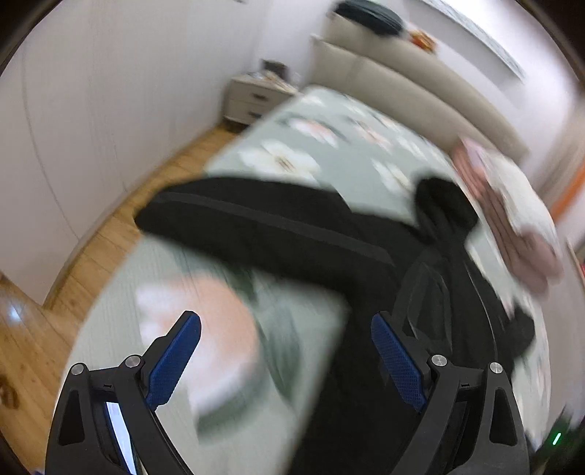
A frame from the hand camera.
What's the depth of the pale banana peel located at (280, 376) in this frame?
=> not found
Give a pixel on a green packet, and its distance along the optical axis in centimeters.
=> not in frame
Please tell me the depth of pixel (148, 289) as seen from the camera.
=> 26.3 centimeters
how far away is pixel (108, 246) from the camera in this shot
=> 78.5 centimeters
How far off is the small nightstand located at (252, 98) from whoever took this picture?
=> 130.1 centimeters
